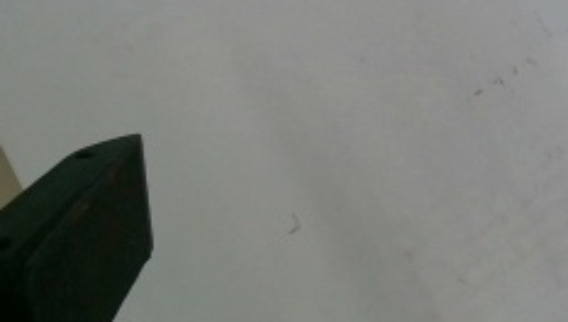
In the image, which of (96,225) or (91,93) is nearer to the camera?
(96,225)

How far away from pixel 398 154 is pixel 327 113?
0.04 m

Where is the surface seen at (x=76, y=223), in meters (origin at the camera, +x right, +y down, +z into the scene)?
(-0.028, 0.008, 0.075)

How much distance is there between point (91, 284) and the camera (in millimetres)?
80

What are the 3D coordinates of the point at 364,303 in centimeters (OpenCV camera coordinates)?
(3.6, 6.3, 23.8)

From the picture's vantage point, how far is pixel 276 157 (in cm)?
24.3

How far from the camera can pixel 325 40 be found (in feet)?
0.80

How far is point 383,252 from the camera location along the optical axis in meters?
0.24

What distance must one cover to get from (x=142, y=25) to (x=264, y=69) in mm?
61

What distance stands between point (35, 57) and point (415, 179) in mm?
184

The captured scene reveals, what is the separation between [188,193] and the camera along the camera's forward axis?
244 mm

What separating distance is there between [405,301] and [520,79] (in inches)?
4.53

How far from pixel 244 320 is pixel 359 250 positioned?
5.9 cm

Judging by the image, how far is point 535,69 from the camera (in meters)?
0.24

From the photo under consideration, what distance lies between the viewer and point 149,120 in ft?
0.81

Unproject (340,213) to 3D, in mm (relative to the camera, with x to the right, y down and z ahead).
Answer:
(26, 23, 240)

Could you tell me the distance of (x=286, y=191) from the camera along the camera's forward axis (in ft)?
0.79

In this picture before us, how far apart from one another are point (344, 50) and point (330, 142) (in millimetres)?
44

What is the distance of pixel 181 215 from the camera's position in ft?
0.80

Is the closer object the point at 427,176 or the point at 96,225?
the point at 96,225
